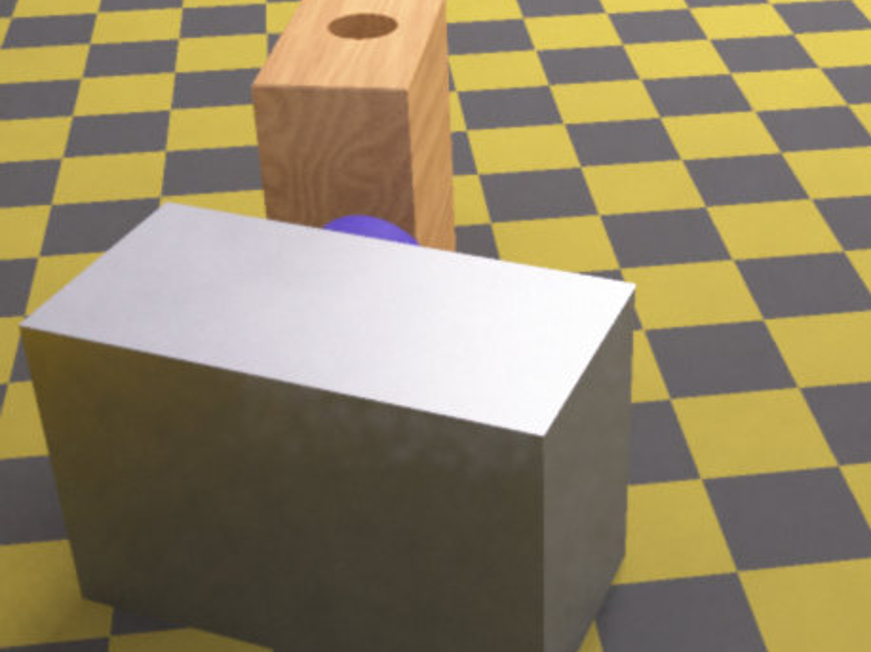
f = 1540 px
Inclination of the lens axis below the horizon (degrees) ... 32
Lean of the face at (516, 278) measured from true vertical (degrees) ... 90
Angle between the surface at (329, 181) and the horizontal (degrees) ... 90
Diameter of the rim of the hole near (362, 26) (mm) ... 17
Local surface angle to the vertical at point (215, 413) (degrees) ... 0
